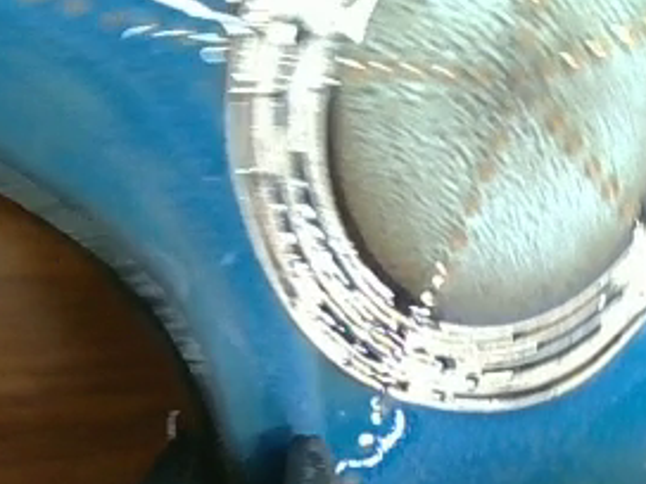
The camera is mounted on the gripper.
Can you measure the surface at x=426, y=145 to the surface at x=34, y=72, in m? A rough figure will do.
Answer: 0.07 m.
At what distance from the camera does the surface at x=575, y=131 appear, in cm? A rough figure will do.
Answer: 17 cm.
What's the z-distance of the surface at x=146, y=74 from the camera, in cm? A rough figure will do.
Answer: 14 cm.
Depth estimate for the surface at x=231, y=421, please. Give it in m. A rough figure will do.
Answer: 0.14 m.
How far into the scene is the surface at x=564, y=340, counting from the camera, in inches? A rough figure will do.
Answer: 7 in.
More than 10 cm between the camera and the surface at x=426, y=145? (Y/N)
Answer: Y.
